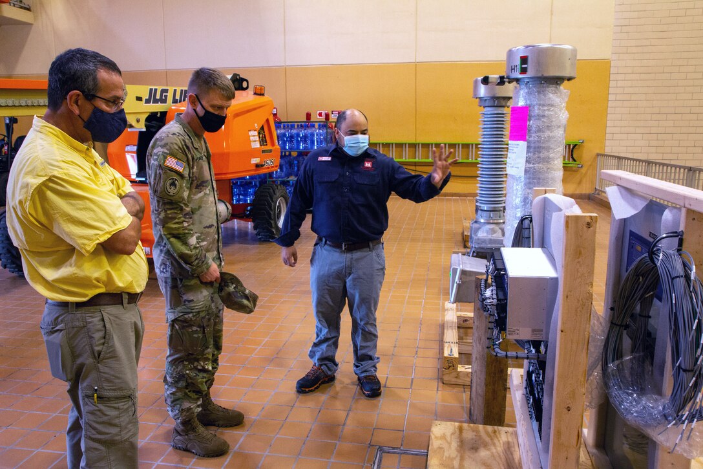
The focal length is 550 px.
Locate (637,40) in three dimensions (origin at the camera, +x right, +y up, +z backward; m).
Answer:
(5.94, 4.03, -11.38)

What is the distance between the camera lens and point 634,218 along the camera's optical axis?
2.03 meters

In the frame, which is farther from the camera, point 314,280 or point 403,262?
point 403,262

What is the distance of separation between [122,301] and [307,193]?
5.37 feet

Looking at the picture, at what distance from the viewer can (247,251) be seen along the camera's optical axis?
7.57 m

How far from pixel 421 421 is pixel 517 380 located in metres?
0.77

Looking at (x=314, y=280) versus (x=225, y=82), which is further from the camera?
(x=314, y=280)

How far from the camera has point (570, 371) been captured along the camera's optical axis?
5.70ft

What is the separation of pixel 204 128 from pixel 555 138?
7.23 feet

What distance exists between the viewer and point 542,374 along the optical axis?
2131 millimetres

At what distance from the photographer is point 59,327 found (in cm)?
202

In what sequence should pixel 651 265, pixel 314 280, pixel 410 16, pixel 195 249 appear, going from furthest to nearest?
pixel 410 16 > pixel 314 280 > pixel 195 249 > pixel 651 265

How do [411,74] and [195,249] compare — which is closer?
[195,249]

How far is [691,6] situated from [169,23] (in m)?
11.4

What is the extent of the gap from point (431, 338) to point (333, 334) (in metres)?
1.22

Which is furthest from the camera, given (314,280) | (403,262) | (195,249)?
(403,262)

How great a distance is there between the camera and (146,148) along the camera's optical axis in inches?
257

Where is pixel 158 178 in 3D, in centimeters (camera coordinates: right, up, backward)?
(-93, 27, -264)

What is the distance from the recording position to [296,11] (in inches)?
491

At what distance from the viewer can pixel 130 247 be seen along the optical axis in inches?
79.6

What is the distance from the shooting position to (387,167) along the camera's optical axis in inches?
136

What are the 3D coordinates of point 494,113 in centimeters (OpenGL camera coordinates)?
(142, 120, -544)

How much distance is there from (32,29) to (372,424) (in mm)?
14653
